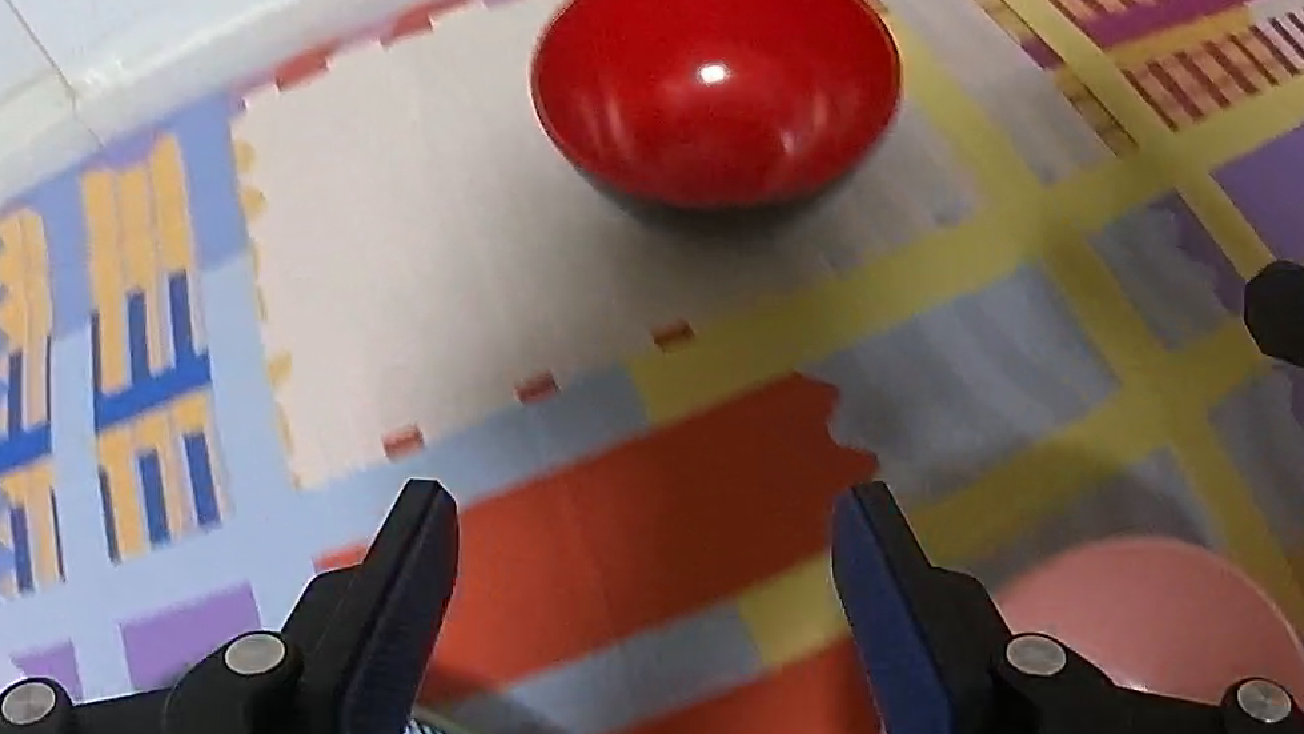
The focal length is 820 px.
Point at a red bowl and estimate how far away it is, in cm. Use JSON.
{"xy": [702, 79], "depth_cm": 31.0}
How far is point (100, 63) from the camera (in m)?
0.32
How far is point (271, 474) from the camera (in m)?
0.27
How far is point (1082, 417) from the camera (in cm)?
25.4
